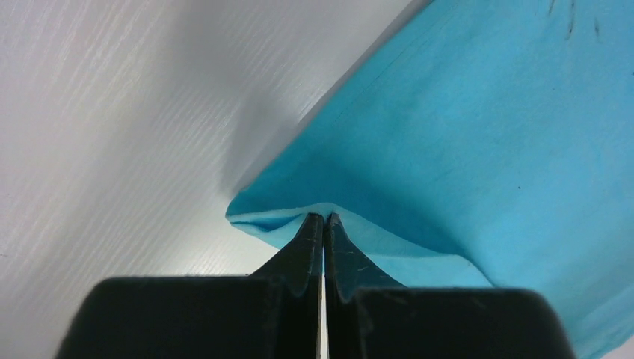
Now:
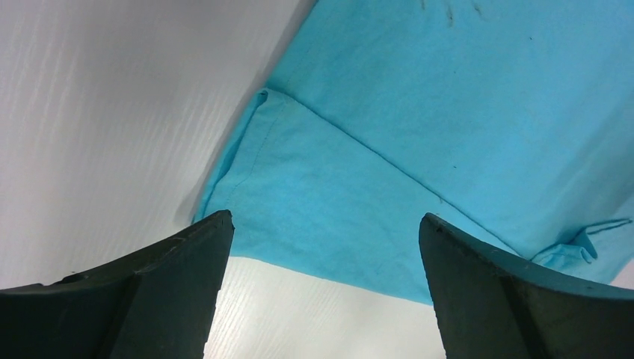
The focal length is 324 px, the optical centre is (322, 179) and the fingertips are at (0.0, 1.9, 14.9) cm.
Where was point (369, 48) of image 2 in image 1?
[482, 43]
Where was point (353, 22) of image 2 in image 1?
[477, 12]
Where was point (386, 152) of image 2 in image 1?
[463, 154]
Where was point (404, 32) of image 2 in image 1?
[523, 33]
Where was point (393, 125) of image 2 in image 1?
[480, 128]
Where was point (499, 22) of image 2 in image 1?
[610, 48]
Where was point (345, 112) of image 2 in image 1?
[442, 100]
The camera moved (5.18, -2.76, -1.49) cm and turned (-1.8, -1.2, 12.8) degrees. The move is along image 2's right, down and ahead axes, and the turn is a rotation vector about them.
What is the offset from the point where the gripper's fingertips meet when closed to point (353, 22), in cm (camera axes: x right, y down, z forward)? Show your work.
Same point in image 1: (477, 12)
Lens distortion: small
With the camera's turn undone = (477, 12) rotated by (1.8, 1.2, -12.8) degrees = (445, -35)
Disparity in x = 445 - 353 = 92 px
Pixels from centre = 445 - 322 = 123 px
Depth = (focal length * move right - pixels from centre * move ahead) / disparity = (324 * 5.18 - 123 * (-1.49)) / 92 = (1678.32 - (-183.27)) / 92 = 1861.59 / 92 = 20.2 cm
Right of the camera = (x - centre x) * depth / focal length = (353 - 322) * 20.2 / 324 = 1.9 cm
Down from the camera = (y - centre y) * depth / focal length = (22 - 179) * 20.2 / 324 = -9.8 cm
Offset = (right, down, depth) - fingertips = (1.9, -9.8, 20.2) - (0.0, 1.9, 14.9) = (1.9, -11.7, 5.3) cm
Between the fingers? no
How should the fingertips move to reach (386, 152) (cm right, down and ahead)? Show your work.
Same point in image 1: (463, 154)
Lens distortion: small
With the camera's turn undone = (463, 154) rotated by (1.8, 1.2, -12.8) degrees = (461, 112)
Disparity in x = 461 - 386 = 75 px
Pixels from centre = 461 - 322 = 139 px
Depth = (focal length * move right - pixels from centre * move ahead) / disparity = (324 * 5.18 - 139 * (-1.49)) / 75 = (1678.32 - (-207.11)) / 75 = 1885.43 / 75 = 25.1 cm
Right of the camera = (x - centre x) * depth / focal length = (386 - 322) * 25.1 / 324 = 5.0 cm
Down from the camera = (y - centre y) * depth / focal length = (152 - 179) * 25.1 / 324 = -2.1 cm
Offset = (right, down, depth) - fingertips = (5.0, -2.1, 25.1) - (0.0, 1.9, 14.9) = (5.0, -4.0, 10.2) cm
Between the fingers? no
